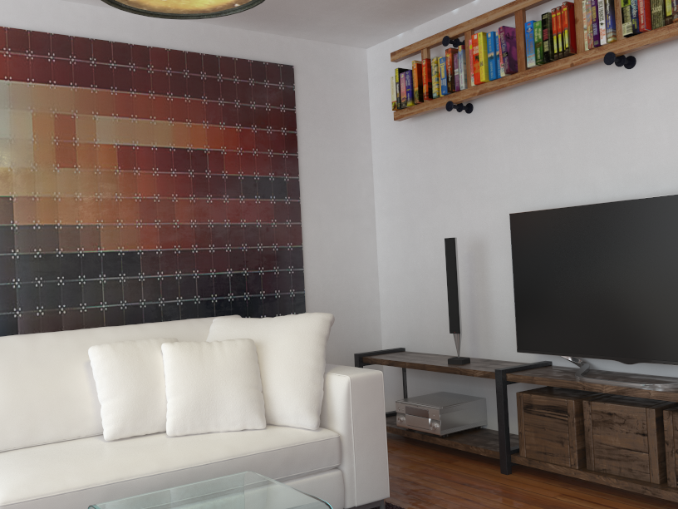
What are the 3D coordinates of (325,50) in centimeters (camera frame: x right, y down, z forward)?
(-9, -133, 478)

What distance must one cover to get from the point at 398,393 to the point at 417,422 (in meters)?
0.71

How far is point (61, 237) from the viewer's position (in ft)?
12.2

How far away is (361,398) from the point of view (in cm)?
302

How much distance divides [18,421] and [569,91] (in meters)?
2.92

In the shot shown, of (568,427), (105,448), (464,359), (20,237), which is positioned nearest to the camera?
(105,448)

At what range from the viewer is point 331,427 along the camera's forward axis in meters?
3.02

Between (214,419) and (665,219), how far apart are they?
202 centimetres

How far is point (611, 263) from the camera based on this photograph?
3.32 metres

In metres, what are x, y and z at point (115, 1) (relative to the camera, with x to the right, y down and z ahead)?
(-0.73, -0.83, 2.39)

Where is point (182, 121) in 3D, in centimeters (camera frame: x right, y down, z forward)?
(-89, -76, 415)

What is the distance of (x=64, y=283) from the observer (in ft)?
12.2

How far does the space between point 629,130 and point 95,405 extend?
8.67ft

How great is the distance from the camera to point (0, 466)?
99.9 inches

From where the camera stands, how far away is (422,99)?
4336mm

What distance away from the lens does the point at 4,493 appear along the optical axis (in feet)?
7.39

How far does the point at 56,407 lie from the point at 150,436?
0.38 m

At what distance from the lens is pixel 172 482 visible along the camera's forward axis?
252cm

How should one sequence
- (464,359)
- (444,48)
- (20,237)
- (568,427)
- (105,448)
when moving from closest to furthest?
1. (105,448)
2. (568,427)
3. (20,237)
4. (464,359)
5. (444,48)

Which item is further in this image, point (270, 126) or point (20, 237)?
point (270, 126)

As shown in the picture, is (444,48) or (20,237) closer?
(20,237)

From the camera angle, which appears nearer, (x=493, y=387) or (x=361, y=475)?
(x=361, y=475)

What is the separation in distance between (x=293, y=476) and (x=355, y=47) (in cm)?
308
